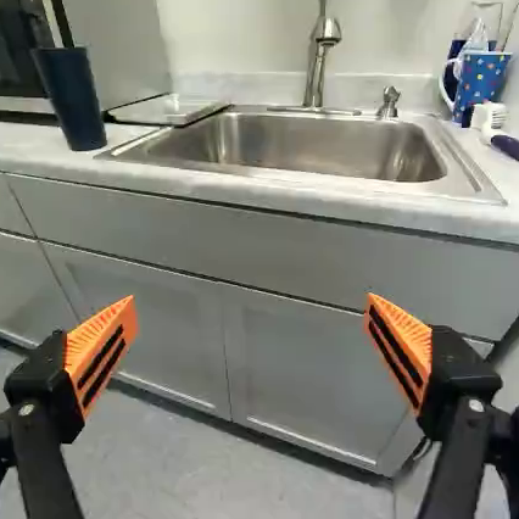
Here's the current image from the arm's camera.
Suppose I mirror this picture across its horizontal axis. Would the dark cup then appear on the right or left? left
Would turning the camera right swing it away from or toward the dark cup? away from
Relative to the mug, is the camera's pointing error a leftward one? yes
